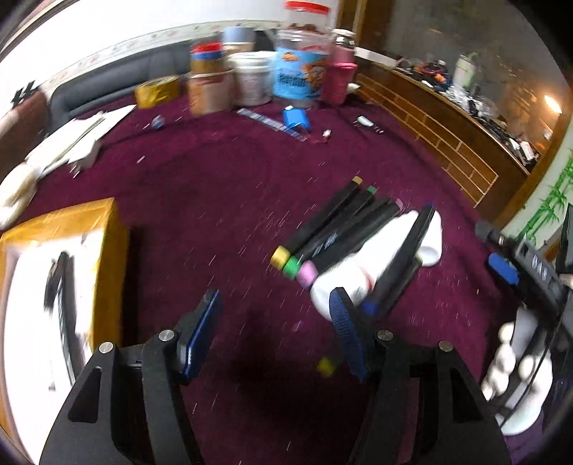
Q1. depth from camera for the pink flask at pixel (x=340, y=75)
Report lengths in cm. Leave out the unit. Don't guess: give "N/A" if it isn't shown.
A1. 35.1

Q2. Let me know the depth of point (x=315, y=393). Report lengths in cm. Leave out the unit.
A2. 12.4

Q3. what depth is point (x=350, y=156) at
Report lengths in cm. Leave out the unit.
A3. 29.7

